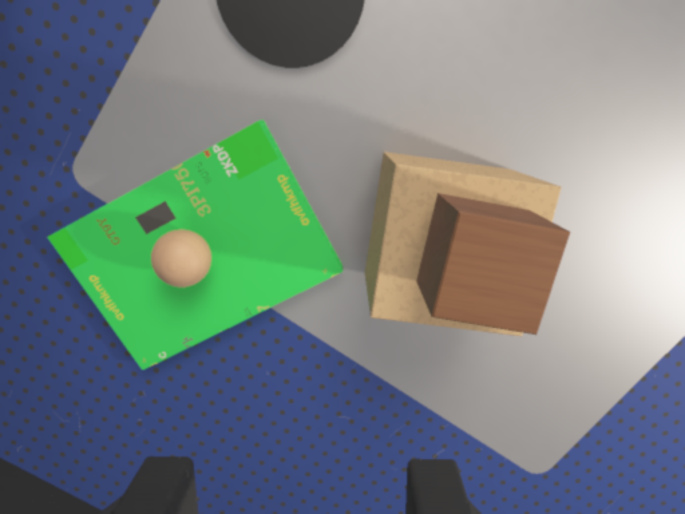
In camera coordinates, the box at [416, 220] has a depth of 27.6 centimetres.
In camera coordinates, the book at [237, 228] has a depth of 35.1 centimetres.
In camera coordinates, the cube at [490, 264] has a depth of 22.7 centimetres.
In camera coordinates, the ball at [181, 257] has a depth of 31.8 centimetres.
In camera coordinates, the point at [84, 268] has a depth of 36.0 centimetres.
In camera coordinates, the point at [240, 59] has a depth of 33.1 centimetres.
